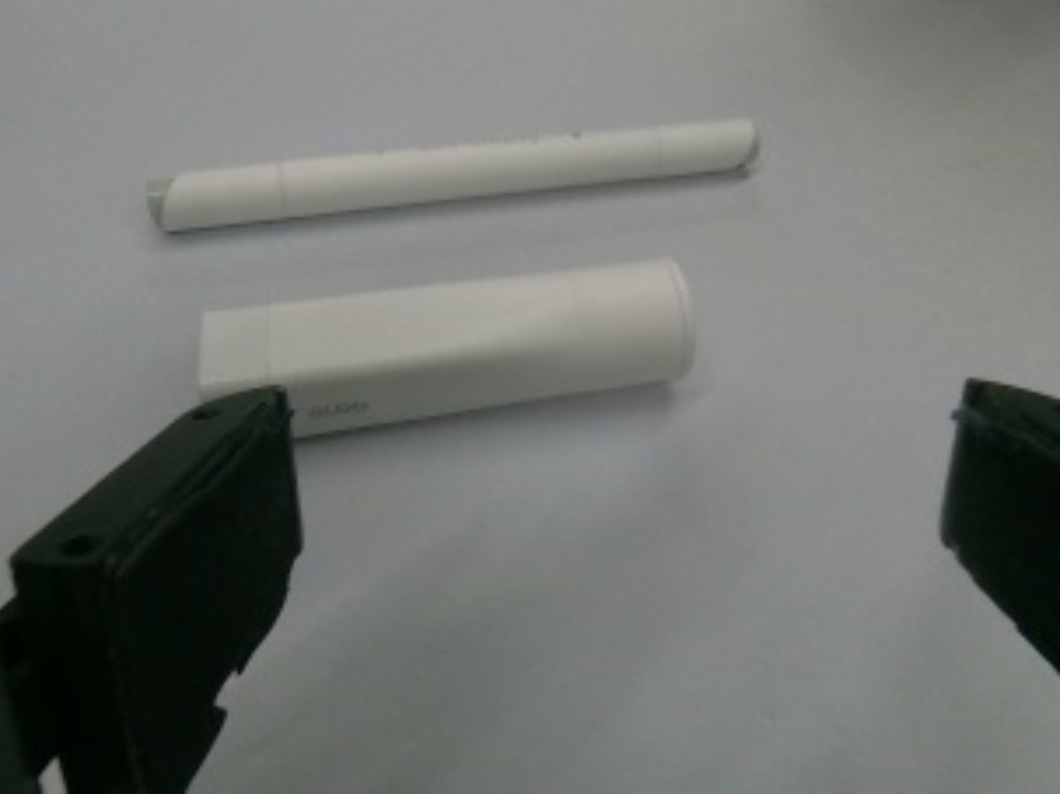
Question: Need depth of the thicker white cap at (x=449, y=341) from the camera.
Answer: ~13.2cm

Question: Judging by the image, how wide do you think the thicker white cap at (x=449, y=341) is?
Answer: ~2.3cm

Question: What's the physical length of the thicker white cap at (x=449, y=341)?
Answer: ~8.6cm

